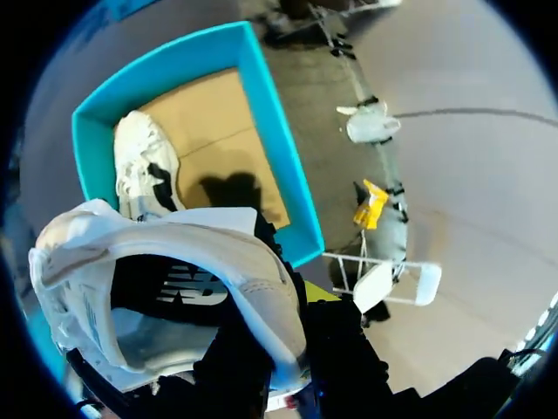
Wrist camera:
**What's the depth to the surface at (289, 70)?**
around 0.960 m

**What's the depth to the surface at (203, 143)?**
around 0.293 m

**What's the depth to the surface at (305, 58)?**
around 0.966 m

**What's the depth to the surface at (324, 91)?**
around 1.086 m

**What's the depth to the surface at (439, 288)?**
around 1.303 m

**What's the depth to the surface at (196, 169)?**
around 0.302 m

